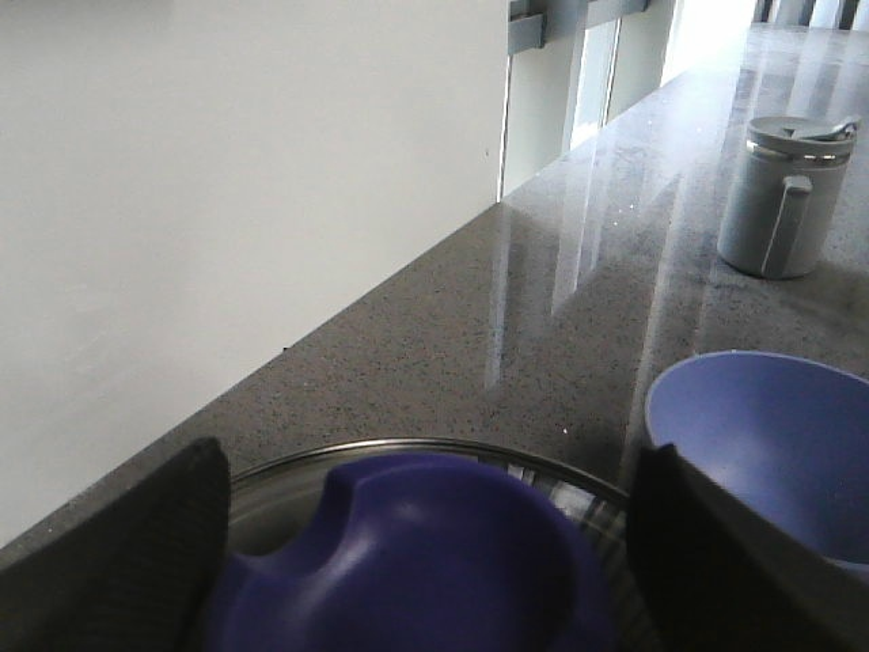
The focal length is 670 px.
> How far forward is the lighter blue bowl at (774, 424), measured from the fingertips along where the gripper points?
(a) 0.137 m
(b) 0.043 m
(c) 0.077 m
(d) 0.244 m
(d)
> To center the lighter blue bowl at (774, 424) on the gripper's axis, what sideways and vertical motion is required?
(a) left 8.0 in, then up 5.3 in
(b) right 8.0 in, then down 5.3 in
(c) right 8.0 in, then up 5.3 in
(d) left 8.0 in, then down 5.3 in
(b)
